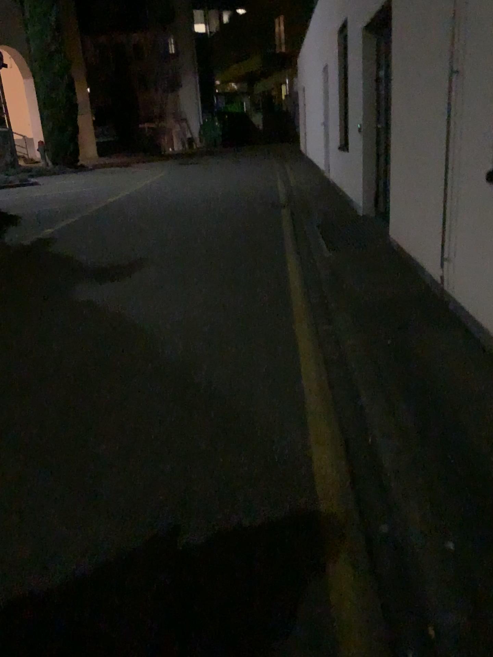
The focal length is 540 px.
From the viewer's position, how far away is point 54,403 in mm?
2859

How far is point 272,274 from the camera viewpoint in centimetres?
486

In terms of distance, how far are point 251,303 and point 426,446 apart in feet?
7.20

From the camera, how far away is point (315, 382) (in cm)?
292

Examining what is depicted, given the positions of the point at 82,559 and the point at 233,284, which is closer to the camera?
the point at 82,559

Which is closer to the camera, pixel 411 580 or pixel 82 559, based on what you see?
pixel 411 580

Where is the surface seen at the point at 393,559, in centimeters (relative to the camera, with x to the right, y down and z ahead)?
(47, 75, 172)

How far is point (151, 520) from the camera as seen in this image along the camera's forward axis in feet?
6.40

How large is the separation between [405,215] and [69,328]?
2.85m

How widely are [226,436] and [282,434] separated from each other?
0.84 ft

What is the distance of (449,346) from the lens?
3105 millimetres

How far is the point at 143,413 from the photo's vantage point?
271 cm

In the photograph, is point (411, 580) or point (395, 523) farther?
point (395, 523)

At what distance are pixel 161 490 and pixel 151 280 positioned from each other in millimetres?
3009

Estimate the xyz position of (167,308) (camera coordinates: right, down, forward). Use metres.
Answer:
(-0.61, -0.10, 4.20)

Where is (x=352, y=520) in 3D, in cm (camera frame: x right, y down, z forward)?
(38, 71, 193)

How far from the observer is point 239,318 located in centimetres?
392

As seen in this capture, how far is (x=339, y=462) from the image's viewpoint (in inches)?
88.3

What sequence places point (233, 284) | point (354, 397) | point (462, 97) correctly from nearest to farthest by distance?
1. point (354, 397)
2. point (462, 97)
3. point (233, 284)

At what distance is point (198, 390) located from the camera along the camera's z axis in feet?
9.53

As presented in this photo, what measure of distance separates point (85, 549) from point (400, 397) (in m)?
1.58

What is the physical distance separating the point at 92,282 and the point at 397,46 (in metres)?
3.19

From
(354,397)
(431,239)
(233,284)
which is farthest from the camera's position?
(233,284)
